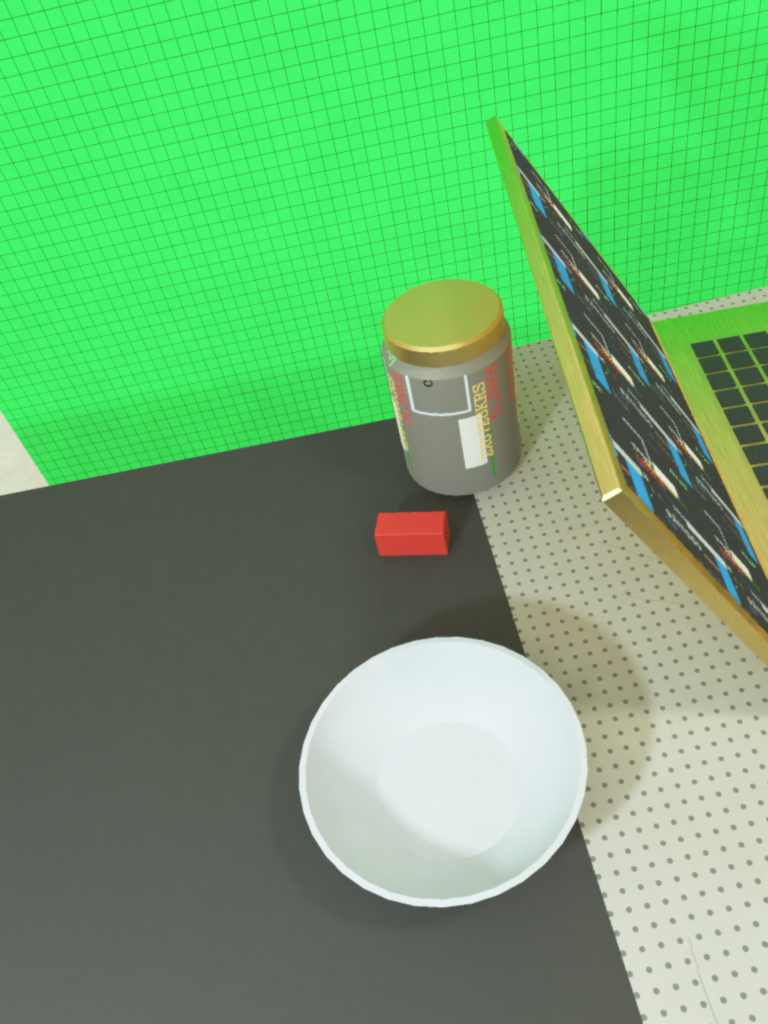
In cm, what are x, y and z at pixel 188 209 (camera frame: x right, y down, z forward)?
(-20.4, -31.6, 90.4)

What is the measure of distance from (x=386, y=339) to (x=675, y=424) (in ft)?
0.58

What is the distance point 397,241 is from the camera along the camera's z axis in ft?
3.12

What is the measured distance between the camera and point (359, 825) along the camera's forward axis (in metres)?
0.43

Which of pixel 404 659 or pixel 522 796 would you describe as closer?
pixel 522 796

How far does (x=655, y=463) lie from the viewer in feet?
1.28

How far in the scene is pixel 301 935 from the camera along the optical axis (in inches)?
16.30

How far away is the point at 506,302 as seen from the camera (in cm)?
101.9

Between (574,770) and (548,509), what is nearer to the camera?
(574,770)

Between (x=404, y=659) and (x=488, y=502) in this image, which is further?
(x=488, y=502)

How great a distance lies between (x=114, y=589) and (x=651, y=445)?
37.1cm

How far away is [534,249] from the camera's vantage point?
43.6 cm

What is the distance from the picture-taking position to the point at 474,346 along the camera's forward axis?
0.51m

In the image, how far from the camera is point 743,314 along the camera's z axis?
2.137ft

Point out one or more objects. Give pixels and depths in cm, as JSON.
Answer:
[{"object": "bowl", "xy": [443, 771], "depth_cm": 45.4}]

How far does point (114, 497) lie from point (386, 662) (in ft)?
0.96

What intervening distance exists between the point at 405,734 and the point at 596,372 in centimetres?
21.9

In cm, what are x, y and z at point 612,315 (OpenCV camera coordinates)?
(13.5, -11.6, 51.3)
